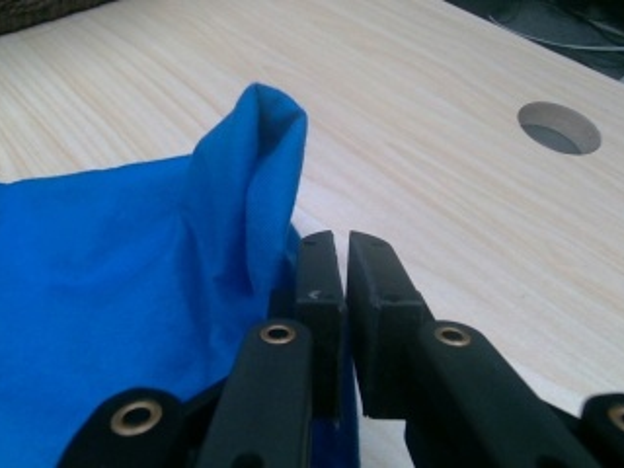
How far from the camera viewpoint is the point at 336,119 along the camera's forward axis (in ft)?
0.808

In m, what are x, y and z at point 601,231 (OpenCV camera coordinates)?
(0.144, -0.001, 0.214)

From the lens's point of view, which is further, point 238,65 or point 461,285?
point 238,65

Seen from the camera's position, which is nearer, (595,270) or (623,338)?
(623,338)

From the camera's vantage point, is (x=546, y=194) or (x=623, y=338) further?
(x=546, y=194)

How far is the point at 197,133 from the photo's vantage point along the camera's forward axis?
22.9 centimetres

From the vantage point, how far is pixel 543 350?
172mm

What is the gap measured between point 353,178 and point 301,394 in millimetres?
172

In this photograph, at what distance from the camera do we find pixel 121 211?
18.7 cm

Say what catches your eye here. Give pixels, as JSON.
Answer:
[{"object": "shirt", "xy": [262, 164]}]

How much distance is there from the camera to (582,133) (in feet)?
0.865

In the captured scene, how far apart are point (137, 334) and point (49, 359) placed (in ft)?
0.099

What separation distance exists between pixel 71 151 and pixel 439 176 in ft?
0.630

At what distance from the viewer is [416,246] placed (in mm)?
197

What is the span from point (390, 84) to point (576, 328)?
17.5 cm

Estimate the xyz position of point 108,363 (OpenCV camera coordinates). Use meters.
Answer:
(-0.073, 0.046, 0.149)

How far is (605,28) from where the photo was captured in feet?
6.033

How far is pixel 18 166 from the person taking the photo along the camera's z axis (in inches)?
7.98
